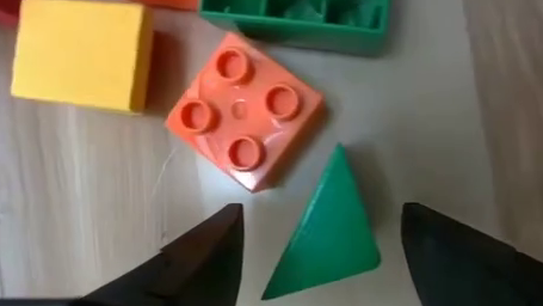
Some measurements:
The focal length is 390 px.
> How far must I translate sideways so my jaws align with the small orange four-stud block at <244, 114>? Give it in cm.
Left by 2.1 centimetres
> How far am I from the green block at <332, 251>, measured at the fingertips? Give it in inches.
About 0.9 inches
